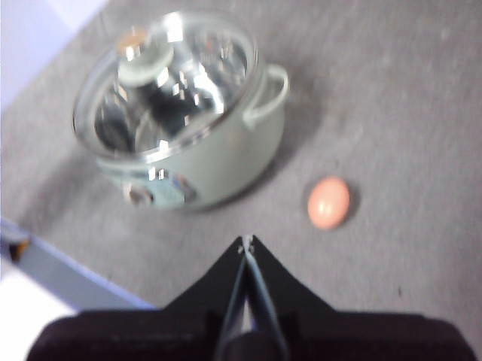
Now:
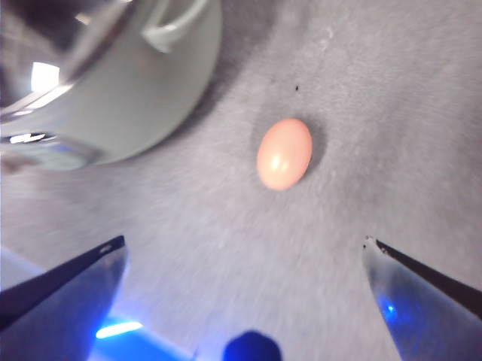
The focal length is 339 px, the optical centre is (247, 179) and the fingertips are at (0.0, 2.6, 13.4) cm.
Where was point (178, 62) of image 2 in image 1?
[257, 140]
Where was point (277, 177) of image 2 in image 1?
[323, 218]
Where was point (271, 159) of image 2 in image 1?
[319, 204]
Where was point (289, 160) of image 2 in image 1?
[333, 205]
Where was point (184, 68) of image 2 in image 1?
[260, 143]
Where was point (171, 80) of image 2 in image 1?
[251, 150]
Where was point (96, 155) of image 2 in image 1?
[192, 196]
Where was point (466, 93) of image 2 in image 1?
[466, 168]
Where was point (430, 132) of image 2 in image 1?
[441, 193]
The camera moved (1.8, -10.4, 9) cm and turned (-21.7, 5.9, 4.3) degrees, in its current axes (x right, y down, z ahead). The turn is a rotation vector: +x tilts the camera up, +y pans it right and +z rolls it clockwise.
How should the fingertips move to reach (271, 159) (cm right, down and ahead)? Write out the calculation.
In image 1: (319, 204)
Lens distortion: small
With the camera's turn undone = (319, 204) rotated by (21.7, -5.9, -4.3) degrees = (282, 68)
Parallax in y = 68 - 159 = -91 px
Pixels from centre = 68 - 179 = -111 px
Depth = (focal length * move down - pixels from centre * move ahead) / parallax = (339 * (-10.4) - (-111) * 9) / (-91) = (-3525.6 - (-999)) / (-91) = -2526.6 / (-91) = 27.8 cm
Right of the camera = (x - centre x) * depth / focal length = (271 - 247) * 27.8 / 339 = 2.0 cm
Down from the camera = (y - centre y) * depth / focal length = (159 - 179) * 27.8 / 339 = -1.6 cm
From the fingertips = (right, down, depth) - fingertips = (2.0, -1.6, 27.8) - (0.0, 2.6, 13.4) = (2.0, -4.2, 14.4) cm
Between the fingers? no
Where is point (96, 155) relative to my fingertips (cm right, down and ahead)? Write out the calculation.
In image 1: (192, 196)
Lens distortion: small
With the camera's turn undone = (192, 196) rotated by (21.7, -5.9, -4.3) degrees = (148, 68)
Parallax in y = 68 - 155 = -87 px
Pixels from centre = 68 - 179 = -111 px
Depth = (focal length * move down - pixels from centre * move ahead) / parallax = (339 * (-10.4) - (-111) * 9) / (-87) = (-3525.6 - (-999)) / (-87) = -2526.6 / (-87) = 29.0 cm
Right of the camera = (x - centre x) * depth / focal length = (96 - 247) * 29.0 / 339 = -12.9 cm
Down from the camera = (y - centre y) * depth / focal length = (155 - 179) * 29.0 / 339 = -2.1 cm
From the fingertips = (right, down, depth) - fingertips = (-12.9, -2.1, 29.0) - (0.0, 2.6, 13.4) = (-12.9, -4.7, 15.6) cm
Between the fingers? no
